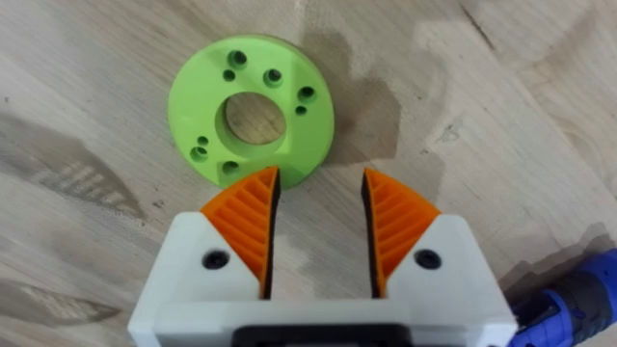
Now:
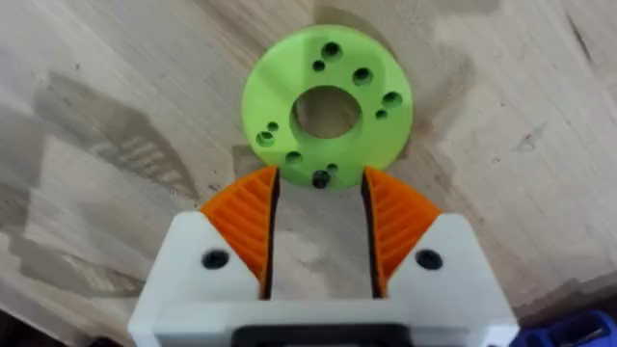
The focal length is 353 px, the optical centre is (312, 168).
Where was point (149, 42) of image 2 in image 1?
[72, 70]
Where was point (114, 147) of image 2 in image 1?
[54, 175]
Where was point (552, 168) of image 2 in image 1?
[480, 154]
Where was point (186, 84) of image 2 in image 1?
[114, 106]
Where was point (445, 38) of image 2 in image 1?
[352, 39]
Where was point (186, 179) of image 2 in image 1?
[129, 199]
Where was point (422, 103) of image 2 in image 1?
[343, 102]
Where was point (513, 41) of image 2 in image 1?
[417, 37]
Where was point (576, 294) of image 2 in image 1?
[529, 276]
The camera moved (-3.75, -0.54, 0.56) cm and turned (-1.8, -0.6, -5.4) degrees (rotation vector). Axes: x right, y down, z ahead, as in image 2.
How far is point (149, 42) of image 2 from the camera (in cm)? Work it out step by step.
Match in image 1: (72, 70)
Lens distortion: small
Without the rotation = (72, 70) rotated by (1.8, 0.6, 5.4) degrees = (86, 37)
Parallax in x = 86 - 149 = -63 px
Pixels from centre = 86 - 312 = -226 px
Depth = (focal length × move right - pixels from centre × move ahead) / parallax = (353 × (-3.75) - (-226) × 0.56) / (-63) = (-1323.75 - (-126.56)) / (-63) = -1197.19 / (-63) = 19.0 cm
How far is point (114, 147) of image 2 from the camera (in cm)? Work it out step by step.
Match in image 1: (54, 175)
Lens distortion: small
Without the rotation = (54, 175) rotated by (1.8, 0.6, 5.4) degrees = (60, 140)
Parallax in x = 60 - 114 = -54 px
Pixels from centre = 60 - 312 = -252 px
Depth = (focal length × move right - pixels from centre × move ahead) / parallax = (353 × (-3.75) - (-252) × 0.56) / (-54) = (-1323.75 - (-141.12)) / (-54) = -1182.63 / (-54) = 21.9 cm
